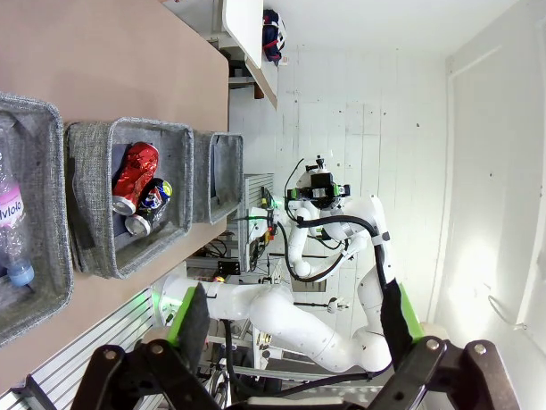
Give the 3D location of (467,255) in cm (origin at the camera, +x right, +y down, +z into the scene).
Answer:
(184.0, 47.1, 265.3)

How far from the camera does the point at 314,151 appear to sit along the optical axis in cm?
345.1

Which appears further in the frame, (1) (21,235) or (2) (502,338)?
(2) (502,338)

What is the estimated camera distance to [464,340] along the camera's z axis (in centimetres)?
249.8

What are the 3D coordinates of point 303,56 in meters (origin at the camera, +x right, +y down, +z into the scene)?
(0.338, -1.650, 3.341)

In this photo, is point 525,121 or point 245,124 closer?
point 525,121

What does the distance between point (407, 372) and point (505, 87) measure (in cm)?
266.3

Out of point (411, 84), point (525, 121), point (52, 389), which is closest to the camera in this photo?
point (52, 389)

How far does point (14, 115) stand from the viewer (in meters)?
0.259

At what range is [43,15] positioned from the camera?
0.288 metres

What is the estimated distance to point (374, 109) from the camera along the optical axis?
3.271 metres

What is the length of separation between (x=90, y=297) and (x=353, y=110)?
10.858ft

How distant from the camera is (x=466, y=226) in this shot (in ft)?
8.954

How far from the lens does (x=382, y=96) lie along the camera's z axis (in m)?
3.231

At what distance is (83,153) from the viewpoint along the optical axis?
36.2cm

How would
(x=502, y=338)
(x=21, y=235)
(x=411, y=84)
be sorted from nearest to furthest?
(x=21, y=235), (x=502, y=338), (x=411, y=84)

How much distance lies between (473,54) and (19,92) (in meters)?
3.196

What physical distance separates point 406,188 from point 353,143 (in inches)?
29.95

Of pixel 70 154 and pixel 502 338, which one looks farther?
pixel 502 338

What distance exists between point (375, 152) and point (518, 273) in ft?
6.512

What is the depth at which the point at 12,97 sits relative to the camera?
0.212 m

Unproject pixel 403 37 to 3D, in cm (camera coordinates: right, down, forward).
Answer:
(124.5, -160.0, 264.0)

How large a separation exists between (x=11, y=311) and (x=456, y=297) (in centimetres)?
344.8
